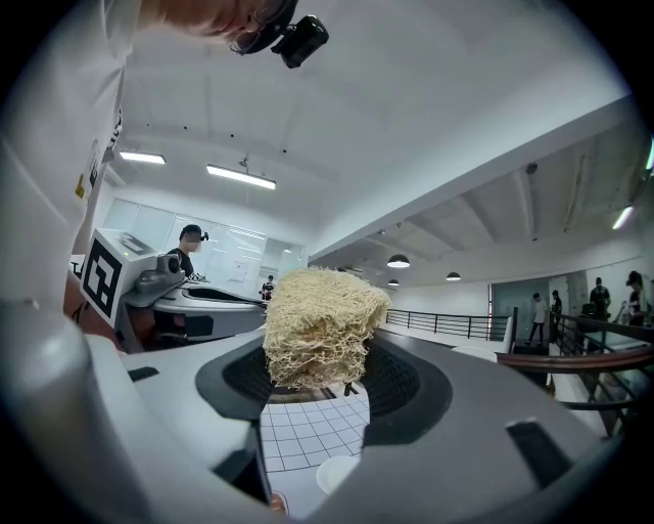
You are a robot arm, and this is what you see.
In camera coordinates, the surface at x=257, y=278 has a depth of 332 cm.
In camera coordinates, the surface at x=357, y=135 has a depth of 215 cm.
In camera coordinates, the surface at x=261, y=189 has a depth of 335 cm.
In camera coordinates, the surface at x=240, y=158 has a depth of 266 cm.
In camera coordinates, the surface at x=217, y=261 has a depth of 303 cm.
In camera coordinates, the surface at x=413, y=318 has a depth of 643 cm.
